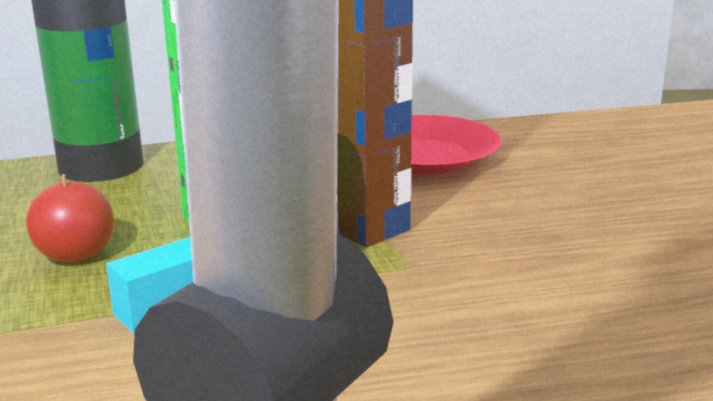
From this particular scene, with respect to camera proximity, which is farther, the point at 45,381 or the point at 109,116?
the point at 109,116

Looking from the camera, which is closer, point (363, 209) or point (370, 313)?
point (370, 313)

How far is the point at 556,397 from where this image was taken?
576 millimetres

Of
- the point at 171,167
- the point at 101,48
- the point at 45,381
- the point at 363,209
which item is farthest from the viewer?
the point at 171,167

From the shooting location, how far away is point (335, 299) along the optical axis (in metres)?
0.360

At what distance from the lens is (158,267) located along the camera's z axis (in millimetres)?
652

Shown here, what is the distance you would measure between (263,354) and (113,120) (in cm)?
62.7

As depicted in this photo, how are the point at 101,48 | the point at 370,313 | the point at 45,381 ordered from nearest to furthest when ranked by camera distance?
the point at 370,313
the point at 45,381
the point at 101,48

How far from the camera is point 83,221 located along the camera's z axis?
723mm

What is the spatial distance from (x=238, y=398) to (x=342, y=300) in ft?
0.191

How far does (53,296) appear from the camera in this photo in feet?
2.302

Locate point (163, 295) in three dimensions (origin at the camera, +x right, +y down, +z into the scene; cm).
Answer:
(-14.1, 7.0, 65.6)

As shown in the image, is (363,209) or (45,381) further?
(363,209)

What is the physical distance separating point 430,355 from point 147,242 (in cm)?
29.6

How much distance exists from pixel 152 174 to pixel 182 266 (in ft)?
0.967

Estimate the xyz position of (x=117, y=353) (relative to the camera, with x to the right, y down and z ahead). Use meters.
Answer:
(-0.167, 0.107, 0.629)

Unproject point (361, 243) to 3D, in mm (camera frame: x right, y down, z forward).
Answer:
(4, 37, 773)

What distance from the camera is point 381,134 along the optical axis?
74.1 cm

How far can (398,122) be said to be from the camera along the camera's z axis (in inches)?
29.54

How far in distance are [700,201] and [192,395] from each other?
25.32 inches

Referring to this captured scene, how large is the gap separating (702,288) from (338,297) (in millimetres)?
440

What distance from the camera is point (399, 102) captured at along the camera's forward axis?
29.29 inches

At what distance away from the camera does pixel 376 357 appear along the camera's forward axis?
388 millimetres
